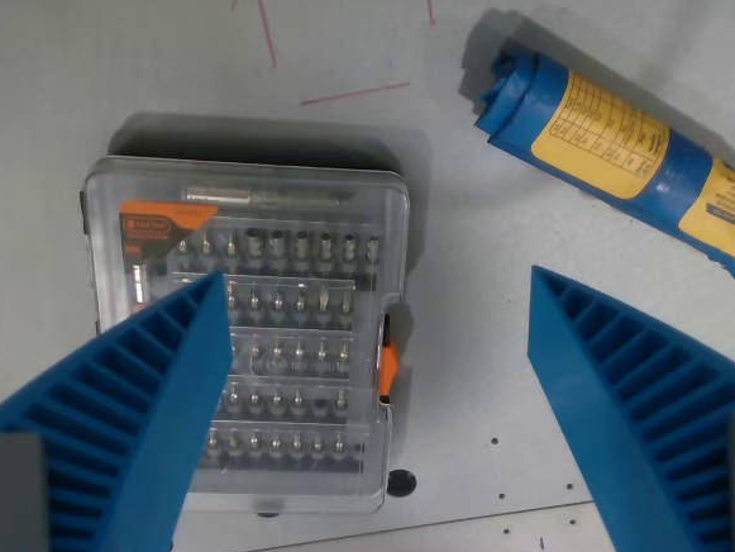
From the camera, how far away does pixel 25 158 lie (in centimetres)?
32.8

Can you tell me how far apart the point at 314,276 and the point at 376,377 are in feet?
0.20

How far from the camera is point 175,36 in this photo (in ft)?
1.00

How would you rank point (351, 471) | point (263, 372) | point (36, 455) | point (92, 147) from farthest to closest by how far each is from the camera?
point (351, 471) → point (263, 372) → point (92, 147) → point (36, 455)

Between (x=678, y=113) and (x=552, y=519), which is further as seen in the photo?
(x=552, y=519)

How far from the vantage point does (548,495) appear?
0.41m

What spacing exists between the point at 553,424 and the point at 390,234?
142mm

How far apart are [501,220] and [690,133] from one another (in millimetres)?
86

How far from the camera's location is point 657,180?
302 mm

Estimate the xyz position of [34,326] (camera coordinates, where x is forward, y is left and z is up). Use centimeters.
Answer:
(36.2, 15.5, -2.3)

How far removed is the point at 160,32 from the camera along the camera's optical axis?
1.004ft

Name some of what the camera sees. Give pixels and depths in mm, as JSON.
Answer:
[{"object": "table", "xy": [89, 56], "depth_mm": 310}]

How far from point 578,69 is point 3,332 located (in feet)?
0.93

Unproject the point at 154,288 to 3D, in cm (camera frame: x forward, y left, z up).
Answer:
(33.4, 9.2, -0.5)

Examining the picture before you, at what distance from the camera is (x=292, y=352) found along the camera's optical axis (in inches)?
13.74

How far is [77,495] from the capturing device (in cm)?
9.6

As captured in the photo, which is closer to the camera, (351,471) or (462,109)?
(462,109)

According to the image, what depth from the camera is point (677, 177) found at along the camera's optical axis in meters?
0.30
